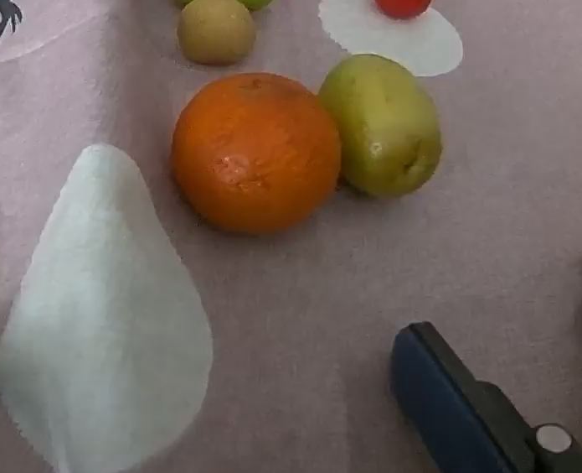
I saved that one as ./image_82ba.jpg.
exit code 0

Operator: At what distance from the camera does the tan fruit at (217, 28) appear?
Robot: 6.1 inches.
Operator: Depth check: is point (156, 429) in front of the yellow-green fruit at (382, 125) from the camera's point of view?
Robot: Yep.
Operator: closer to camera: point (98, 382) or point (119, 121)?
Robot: That's point (98, 382).
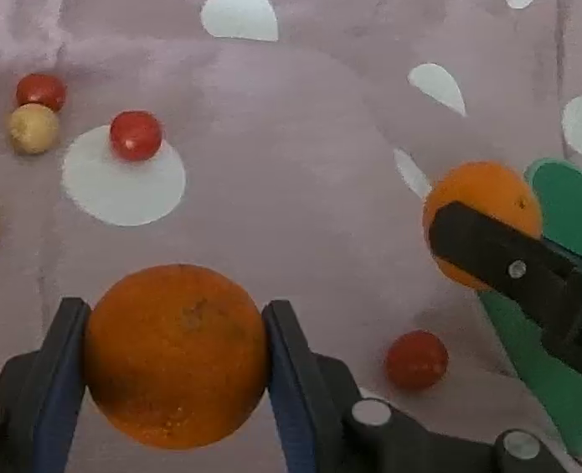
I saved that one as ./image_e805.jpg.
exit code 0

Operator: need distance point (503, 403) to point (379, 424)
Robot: I get 8.0 inches.
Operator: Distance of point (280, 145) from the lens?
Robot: I'd say 12.8 inches.
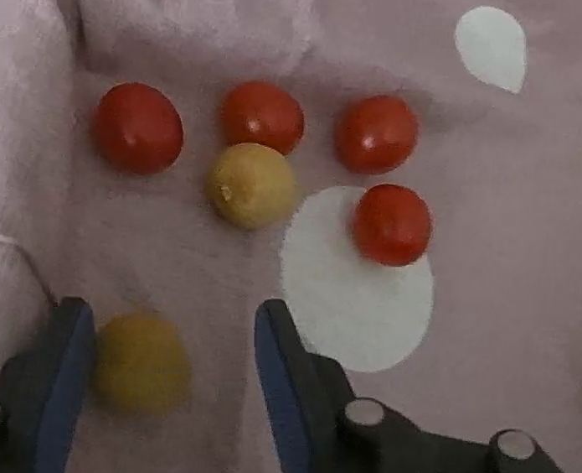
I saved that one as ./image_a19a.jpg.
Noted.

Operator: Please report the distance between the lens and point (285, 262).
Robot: The depth is 6.9 inches.
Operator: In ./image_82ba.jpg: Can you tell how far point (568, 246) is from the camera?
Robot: It's 6.1 inches away.
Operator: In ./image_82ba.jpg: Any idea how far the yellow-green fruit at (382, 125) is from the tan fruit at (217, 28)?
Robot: Around 2.6 inches.
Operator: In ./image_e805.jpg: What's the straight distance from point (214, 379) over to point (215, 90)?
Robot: Somewhere around 10.1 inches.
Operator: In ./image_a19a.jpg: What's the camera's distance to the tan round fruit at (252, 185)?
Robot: That's 6.1 inches.
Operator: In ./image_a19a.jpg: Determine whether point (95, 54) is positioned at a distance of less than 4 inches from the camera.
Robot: Nope.
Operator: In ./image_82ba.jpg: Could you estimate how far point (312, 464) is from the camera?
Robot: It's roughly 4.0 inches from the lens.
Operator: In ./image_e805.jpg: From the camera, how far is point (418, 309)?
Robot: I'd say 11.2 inches.
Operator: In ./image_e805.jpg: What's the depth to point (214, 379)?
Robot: Its depth is about 3.8 inches.
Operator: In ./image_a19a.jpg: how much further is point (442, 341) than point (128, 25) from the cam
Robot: The gap is 2.0 inches.
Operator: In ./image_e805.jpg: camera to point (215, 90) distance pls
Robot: Close to 12.6 inches.
